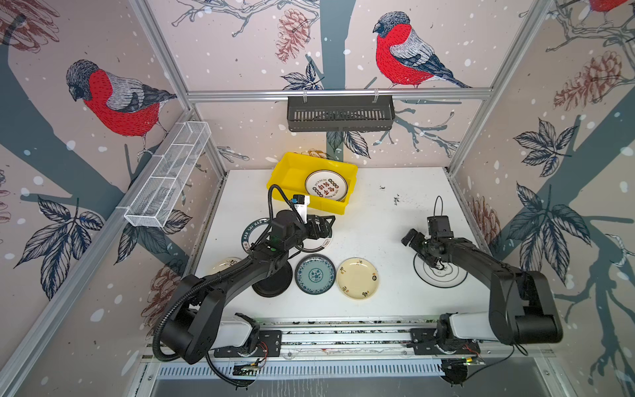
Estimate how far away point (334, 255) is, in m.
0.94
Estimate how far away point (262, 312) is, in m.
0.81
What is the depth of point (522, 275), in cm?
47.3
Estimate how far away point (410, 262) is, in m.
0.92
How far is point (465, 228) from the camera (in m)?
1.05
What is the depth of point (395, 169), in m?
1.28
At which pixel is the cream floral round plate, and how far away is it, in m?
(358, 277), 0.875 m
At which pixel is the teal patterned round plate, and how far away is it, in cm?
(315, 274), 89.0 cm
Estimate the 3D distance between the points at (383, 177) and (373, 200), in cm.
16.7
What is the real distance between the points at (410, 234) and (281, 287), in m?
0.50
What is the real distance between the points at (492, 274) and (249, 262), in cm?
51.1
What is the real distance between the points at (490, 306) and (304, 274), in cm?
58.3
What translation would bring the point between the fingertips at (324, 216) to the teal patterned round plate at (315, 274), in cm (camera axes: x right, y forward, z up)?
-3.3, 4.6, -21.8
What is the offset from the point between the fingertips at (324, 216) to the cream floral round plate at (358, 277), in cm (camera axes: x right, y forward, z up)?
12.2, 3.2, -22.5
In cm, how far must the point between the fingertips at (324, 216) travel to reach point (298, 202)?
13.4
